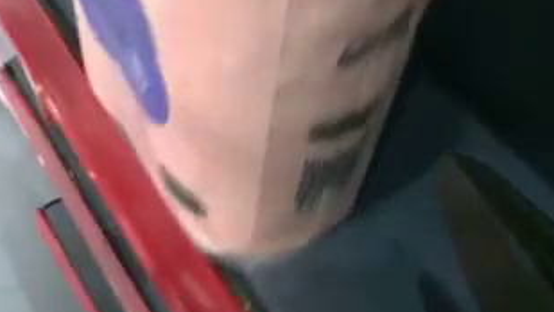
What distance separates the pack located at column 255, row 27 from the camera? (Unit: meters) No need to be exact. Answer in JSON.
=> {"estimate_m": 0.13}
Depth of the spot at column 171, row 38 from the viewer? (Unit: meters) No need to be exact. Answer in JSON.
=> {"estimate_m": 0.15}
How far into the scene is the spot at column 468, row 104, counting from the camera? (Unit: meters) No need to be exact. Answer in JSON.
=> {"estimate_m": 0.29}
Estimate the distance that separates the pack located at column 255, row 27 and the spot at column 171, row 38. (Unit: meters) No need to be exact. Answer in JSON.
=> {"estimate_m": 0.03}
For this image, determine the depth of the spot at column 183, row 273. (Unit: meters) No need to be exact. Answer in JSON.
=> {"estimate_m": 0.25}
